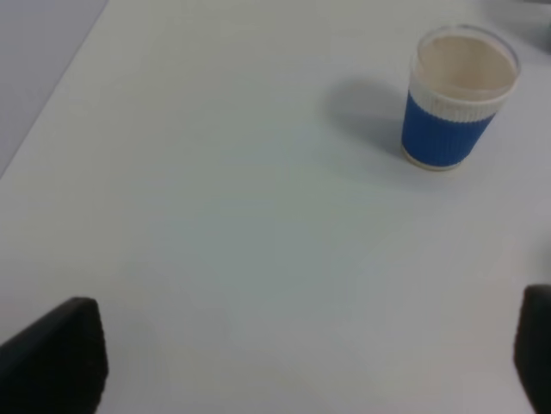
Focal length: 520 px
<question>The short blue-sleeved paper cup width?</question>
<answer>0.062m</answer>
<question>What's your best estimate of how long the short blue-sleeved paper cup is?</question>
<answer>0.107m</answer>
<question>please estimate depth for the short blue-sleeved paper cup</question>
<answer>0.351m</answer>
